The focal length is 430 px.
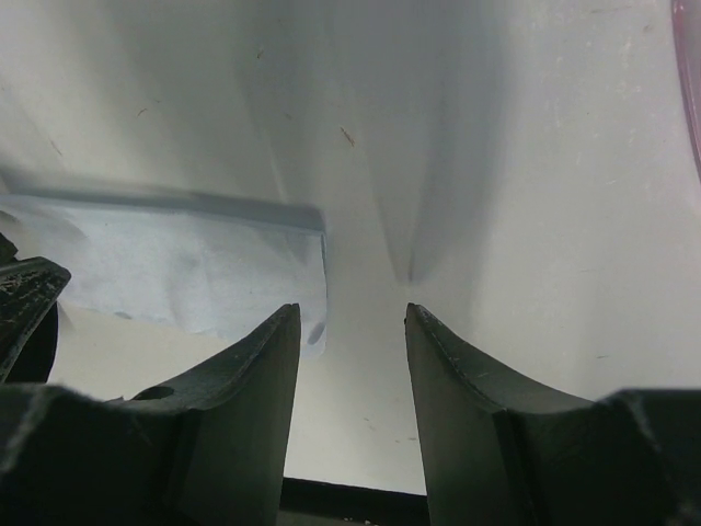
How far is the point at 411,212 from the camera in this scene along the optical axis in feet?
0.455

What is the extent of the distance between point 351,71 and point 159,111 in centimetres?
6.7

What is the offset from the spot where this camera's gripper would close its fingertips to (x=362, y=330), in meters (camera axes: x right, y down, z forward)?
(0.004, 0.009, 0.026)

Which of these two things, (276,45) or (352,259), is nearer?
(276,45)

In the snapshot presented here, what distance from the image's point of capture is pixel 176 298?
0.191 m

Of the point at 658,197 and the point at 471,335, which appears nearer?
the point at 658,197

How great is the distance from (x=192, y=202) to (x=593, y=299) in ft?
0.474

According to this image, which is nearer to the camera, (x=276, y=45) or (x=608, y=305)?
(x=276, y=45)

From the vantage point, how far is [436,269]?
149 millimetres

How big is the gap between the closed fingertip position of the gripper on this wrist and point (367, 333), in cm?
2.9

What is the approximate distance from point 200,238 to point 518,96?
121 mm

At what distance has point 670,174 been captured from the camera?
113 millimetres

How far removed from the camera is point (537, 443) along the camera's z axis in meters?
0.048

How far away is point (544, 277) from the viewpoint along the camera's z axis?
14.1cm

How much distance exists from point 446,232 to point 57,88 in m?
0.139

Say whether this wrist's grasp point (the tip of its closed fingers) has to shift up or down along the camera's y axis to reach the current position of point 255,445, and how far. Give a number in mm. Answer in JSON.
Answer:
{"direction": "down", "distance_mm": 19}

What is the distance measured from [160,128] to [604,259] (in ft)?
0.490

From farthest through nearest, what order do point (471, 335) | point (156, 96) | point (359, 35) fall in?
point (471, 335), point (156, 96), point (359, 35)

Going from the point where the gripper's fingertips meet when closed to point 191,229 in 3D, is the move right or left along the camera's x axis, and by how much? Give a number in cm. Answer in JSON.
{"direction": "left", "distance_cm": 6.2}

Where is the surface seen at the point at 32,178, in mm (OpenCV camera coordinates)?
(-130, -35, 171)

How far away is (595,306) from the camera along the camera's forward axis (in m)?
0.142

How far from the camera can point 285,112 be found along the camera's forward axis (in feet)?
0.422

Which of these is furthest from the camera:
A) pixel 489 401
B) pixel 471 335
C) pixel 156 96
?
pixel 471 335

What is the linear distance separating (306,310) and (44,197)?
11.8 centimetres

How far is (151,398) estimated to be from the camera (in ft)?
0.236

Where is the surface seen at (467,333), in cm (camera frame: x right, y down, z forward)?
(4.2, 2.6, 16.3)

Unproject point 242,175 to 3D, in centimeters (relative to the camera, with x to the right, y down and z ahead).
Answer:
(-3.8, -3.1, 14.6)
